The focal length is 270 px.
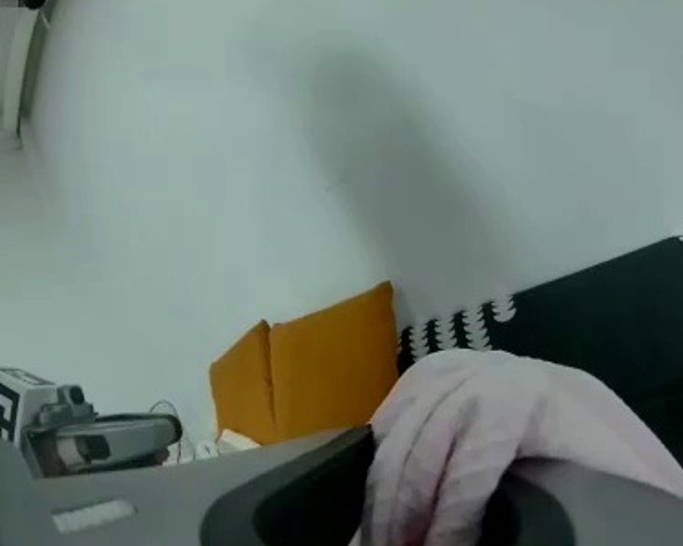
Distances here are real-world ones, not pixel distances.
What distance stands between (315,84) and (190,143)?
0.422 m

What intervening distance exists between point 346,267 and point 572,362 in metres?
0.576

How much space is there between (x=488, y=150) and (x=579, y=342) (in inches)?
16.91

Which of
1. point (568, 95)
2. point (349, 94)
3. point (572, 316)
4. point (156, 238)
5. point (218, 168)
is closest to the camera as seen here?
point (568, 95)

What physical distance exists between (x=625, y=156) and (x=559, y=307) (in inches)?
12.87

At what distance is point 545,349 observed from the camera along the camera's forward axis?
1.510 feet

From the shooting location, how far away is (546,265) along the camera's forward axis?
478 millimetres

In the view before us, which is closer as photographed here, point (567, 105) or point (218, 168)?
point (567, 105)

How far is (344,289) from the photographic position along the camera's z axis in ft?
2.439

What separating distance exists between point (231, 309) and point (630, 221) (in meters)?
1.132

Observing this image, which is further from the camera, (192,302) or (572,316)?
(192,302)

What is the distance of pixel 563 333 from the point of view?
43.9 cm

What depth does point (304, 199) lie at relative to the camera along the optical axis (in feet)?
2.245

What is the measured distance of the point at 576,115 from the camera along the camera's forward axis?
0.346m

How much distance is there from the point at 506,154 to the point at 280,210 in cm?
54.3

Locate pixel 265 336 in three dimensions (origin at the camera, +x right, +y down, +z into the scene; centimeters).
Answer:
(-23.6, 19.2, 84.1)

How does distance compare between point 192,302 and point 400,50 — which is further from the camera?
point 192,302

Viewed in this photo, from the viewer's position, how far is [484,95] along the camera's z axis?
1.359 ft

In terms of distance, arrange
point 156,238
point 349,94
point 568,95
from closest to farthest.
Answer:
point 568,95 → point 349,94 → point 156,238

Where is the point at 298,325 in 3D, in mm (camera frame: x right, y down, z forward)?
(-115, 138, 730)

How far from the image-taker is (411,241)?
60.6cm

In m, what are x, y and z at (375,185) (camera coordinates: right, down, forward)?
(0.069, -0.191, 0.590)

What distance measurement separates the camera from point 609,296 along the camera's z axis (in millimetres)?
383
